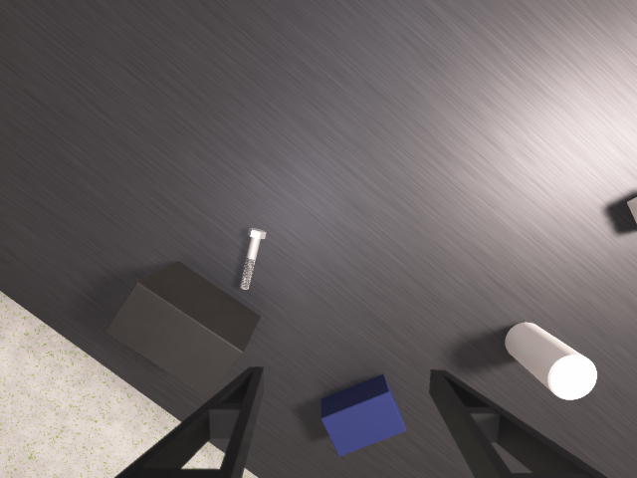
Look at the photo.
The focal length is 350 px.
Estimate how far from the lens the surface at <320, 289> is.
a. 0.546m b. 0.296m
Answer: b. 0.296m
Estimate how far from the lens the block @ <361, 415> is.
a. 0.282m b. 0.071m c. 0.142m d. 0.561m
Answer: a. 0.282m
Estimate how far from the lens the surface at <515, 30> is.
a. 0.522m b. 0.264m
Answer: b. 0.264m
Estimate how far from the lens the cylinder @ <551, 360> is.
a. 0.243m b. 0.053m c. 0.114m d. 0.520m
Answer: a. 0.243m
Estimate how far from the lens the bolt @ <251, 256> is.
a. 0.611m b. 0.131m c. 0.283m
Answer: c. 0.283m
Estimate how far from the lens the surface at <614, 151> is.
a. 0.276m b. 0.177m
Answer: a. 0.276m
